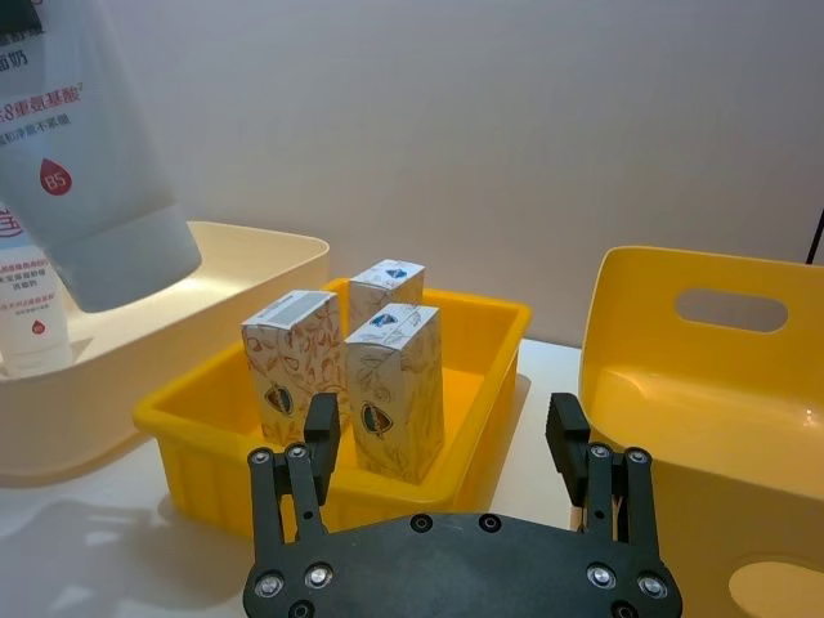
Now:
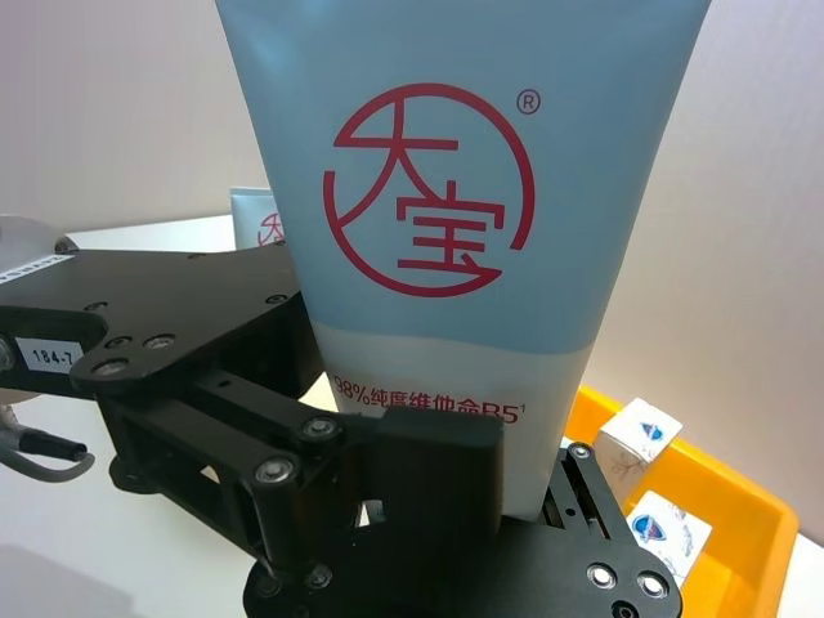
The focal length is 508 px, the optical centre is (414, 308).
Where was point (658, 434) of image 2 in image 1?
[402, 274]
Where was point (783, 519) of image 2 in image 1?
[519, 313]
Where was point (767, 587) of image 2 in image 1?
[503, 350]
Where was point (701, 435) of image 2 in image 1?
hidden
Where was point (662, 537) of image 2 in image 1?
[394, 321]
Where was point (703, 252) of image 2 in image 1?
[417, 141]
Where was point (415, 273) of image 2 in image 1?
out of view
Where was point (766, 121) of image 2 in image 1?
[419, 18]
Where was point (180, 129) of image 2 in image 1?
out of view
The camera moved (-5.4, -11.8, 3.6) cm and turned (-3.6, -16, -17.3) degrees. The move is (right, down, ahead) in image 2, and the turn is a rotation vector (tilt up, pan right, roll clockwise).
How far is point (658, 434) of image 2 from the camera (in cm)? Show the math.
Match in image 1: (402, 274)
Lens distortion: small
With the camera's turn undone = (402, 274) rotated by (3.6, 16, 17.3) degrees = (561, 260)
Disparity in y = 260 − 434 = -174 px
Pixels from centre = 260 − 308 = -48 px
Depth = (focal length × move down − pixels from centre × move ahead) / disparity = (508 × (-11.8) − (-48) × 3.6) / (-174) = (-5994.4 − (-172.8)) / (-174) = -5821.6 / (-174) = 33.5 cm
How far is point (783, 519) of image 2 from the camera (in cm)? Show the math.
Match in image 1: (519, 313)
Lens distortion: small
With the camera's turn undone = (519, 313) rotated by (3.6, 16, 17.3) degrees = (676, 337)
Disparity in y = 337 − 519 = -182 px
Pixels from centre = 337 − 308 = 29 px
Depth = (focal length × move down − pixels from centre × move ahead) / disparity = (508 × (-11.8) − 29 × 3.6) / (-182) = (-5994.4 − 104.4) / (-182) = -6098.8 / (-182) = 33.5 cm
